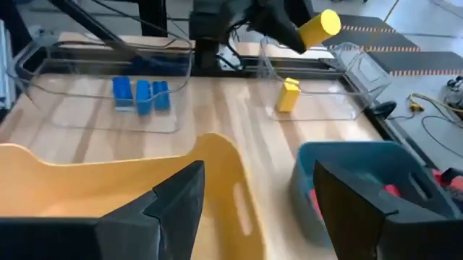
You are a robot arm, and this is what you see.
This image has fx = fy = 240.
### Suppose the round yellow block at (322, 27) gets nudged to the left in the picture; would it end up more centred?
yes

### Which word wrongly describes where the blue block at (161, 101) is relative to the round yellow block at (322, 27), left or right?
right

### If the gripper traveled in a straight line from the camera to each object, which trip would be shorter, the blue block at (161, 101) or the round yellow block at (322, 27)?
the round yellow block

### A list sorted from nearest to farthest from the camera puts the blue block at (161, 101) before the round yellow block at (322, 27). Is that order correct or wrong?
wrong

